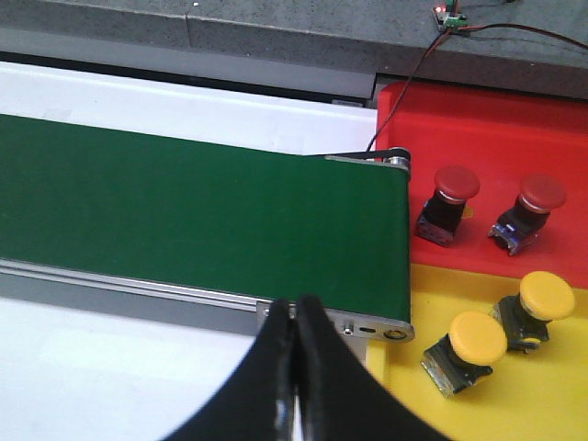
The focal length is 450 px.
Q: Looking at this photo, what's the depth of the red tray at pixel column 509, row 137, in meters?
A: 0.536
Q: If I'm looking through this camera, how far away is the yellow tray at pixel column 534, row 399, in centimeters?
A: 34.8
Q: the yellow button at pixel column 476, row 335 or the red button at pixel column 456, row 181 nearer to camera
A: yellow button
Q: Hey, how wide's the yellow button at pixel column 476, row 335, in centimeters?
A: 3.6
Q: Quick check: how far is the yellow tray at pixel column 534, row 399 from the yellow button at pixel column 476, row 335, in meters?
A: 0.100
